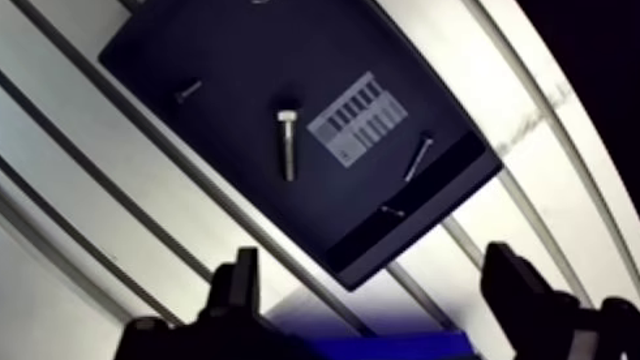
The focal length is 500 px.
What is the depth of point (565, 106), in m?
0.289
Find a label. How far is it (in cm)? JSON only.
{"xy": [357, 119], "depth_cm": 29.2}
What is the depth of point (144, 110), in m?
0.299
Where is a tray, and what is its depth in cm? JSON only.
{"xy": [219, 31], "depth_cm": 27.3}
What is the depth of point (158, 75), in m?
0.282
